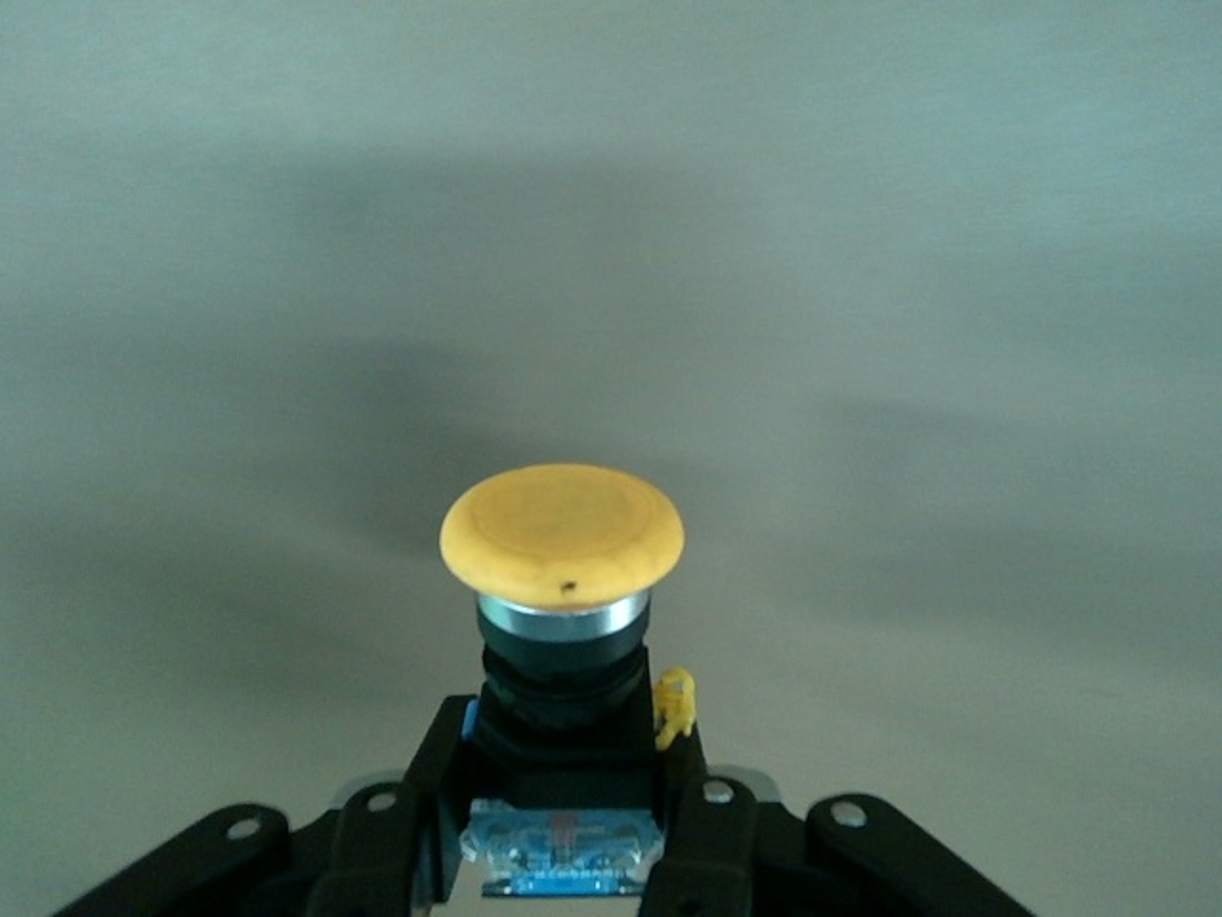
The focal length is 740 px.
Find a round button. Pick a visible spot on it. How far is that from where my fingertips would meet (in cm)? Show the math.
Where the fingertips would meet: pixel (567, 730), depth: about 16.4 cm
Round button: pixel (545, 535), depth: about 12.9 cm
Forward = object depth - fingertip depth = 12.9 - 16.4 = -3.5 cm
Right of the fingertips: about -0.1 cm
Down from the fingertips: about -4.7 cm
Distance = sqrt(forward^2 + right^2 + down^2) = sqrt((-3.5)^2 + (-0.1)^2 + (-4.7)^2) = 5.9 cm
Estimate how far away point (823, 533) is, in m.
0.275
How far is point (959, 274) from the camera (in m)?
0.235
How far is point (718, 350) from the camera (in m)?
0.255
